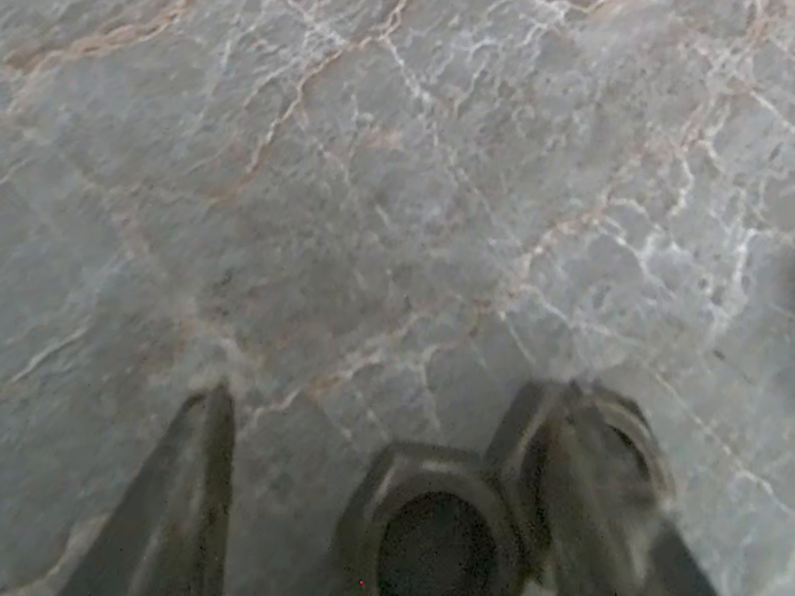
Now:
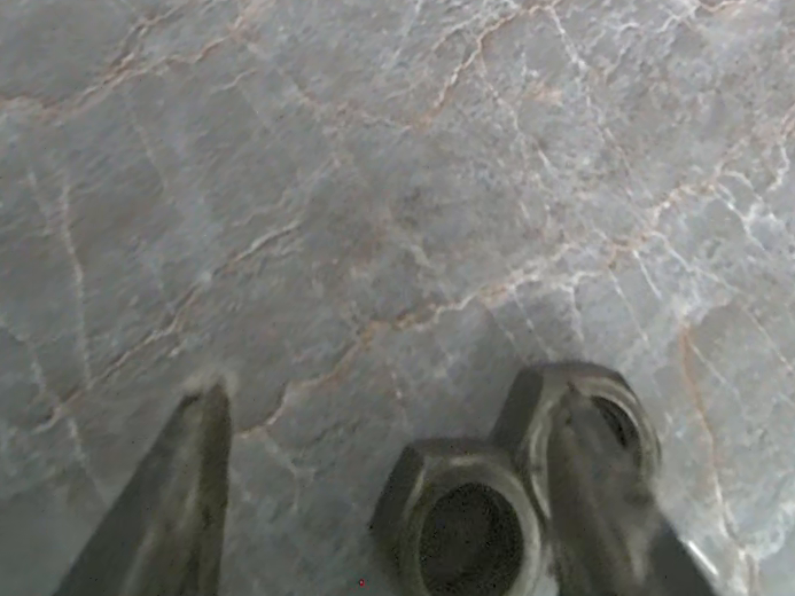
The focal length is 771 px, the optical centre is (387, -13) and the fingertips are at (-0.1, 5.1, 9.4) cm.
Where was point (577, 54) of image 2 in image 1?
[420, 86]
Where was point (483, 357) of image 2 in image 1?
[315, 463]
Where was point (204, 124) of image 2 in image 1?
out of view
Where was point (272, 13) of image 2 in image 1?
[51, 91]
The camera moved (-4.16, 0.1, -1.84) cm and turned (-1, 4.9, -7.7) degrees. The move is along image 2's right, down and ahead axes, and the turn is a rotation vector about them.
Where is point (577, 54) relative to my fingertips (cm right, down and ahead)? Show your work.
In image 1: (420, 86)
Lens distortion: small
With the camera's turn undone = (420, 86) rotated by (1, -4.9, 7.7) degrees = (342, 72)
Shift in x = 342 - 577 = -235 px
Pixels from centre = 342 - 387 = -45 px
Depth = (focal length · move right - pixels from centre · move ahead) / shift = (771 · (-4.16) - (-45) · (-1.84)) / (-235) = (-3207.36 - 82.8) / (-235) = -3290.16 / (-235) = 14.0 cm
Right of the camera = (x - centre x) · depth / focal length = (577 - 387) · 14.0 / 771 = 3.5 cm
Down from the camera = (y - centre y) · depth / focal length = (54 - (-13)) · 14.0 / 771 = 1.2 cm
Offset = (right, down, depth) - fingertips = (3.5, 1.2, 14.0) - (-0.1, 5.1, 9.4) = (3.6, -3.9, 4.6) cm
Would the fingertips close on that exact spot? no
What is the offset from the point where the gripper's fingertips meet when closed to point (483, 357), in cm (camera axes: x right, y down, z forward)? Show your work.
In image 1: (315, 463)
Lens distortion: small
With the camera's turn undone = (315, 463) rotated by (1, -4.9, 7.7) degrees = (186, 433)
Shift in x = 186 - 483 = -297 px
Pixels from centre = 186 - 387 = -201 px
Depth = (focal length · move right - pixels from centre · move ahead) / shift = (771 · (-4.16) - (-201) · (-1.84)) / (-297) = (-3207.36 - 369.84) / (-297) = -3577.2 / (-297) = 12.0 cm
Right of the camera ≈ 1.5 cm
Down from the camera ≈ 5.4 cm
Offset = (right, down, depth) - fingertips = (1.5, 5.4, 12.0) - (-0.1, 5.1, 9.4) = (1.6, 0.3, 2.6) cm
Would the fingertips close on that exact spot? no
